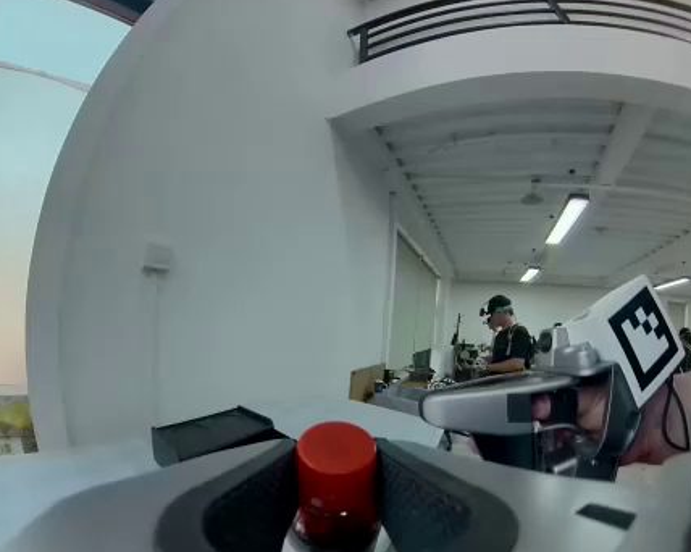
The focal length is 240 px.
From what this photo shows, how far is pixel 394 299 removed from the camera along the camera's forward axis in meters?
3.055

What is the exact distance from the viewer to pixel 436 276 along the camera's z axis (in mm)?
5158

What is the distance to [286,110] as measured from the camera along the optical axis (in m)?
1.234

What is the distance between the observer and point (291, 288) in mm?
1212

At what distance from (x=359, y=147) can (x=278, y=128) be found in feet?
3.181

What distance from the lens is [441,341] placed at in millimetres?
5181

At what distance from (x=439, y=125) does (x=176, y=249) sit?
2.050m

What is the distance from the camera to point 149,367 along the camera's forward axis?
23.19 inches

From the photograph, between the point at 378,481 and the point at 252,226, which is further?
the point at 252,226

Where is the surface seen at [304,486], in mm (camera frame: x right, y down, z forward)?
(-14, 76, 68)

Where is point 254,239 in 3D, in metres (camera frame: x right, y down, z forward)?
(-0.389, -0.165, 1.020)

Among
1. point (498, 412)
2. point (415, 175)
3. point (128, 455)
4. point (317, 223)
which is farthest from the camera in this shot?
point (415, 175)

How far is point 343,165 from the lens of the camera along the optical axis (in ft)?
5.718

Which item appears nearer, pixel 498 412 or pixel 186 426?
pixel 498 412

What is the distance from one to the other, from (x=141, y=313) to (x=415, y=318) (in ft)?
12.694

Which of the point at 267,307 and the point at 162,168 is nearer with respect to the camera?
the point at 162,168

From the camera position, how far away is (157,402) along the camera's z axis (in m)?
0.586

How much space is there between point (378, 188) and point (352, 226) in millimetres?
739

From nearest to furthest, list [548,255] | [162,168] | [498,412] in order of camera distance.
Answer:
[498,412] → [162,168] → [548,255]

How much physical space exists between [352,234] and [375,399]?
137.5cm

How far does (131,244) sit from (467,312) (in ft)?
18.934

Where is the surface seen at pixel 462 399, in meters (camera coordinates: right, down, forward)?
(0.082, 0.082, 0.145)

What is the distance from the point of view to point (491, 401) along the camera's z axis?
0.440 feet
